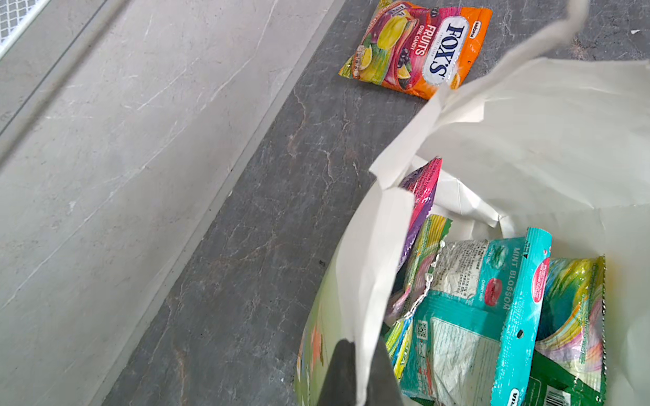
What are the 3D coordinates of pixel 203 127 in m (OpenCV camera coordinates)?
(-0.154, -0.094, 0.463)

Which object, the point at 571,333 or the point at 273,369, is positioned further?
the point at 273,369

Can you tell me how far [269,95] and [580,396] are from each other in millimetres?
471

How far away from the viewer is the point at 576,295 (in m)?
0.20

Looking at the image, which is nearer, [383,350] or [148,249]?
[383,350]

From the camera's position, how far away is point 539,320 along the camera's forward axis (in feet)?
0.70

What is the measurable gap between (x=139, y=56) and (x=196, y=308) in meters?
0.28

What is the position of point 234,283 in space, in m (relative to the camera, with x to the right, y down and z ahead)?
(-0.106, 0.088, 0.451)

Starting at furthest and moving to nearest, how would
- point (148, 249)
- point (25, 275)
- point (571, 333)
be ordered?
point (148, 249) → point (25, 275) → point (571, 333)

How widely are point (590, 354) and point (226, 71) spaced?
0.45 metres

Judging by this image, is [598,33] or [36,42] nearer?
[36,42]

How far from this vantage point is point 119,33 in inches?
14.05

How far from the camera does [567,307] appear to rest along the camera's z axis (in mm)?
202

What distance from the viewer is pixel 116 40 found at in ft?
1.17

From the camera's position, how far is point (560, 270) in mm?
213

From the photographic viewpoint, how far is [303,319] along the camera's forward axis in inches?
15.73

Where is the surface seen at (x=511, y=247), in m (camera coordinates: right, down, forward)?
(0.115, 0.025, 0.209)

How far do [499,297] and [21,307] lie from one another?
44.4 centimetres

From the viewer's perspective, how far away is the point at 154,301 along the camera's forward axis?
49.4cm

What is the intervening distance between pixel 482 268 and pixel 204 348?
13.56 inches

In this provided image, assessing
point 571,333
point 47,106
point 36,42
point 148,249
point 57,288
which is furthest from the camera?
point 148,249

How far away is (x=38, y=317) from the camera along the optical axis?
408mm

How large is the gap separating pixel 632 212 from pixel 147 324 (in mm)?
516
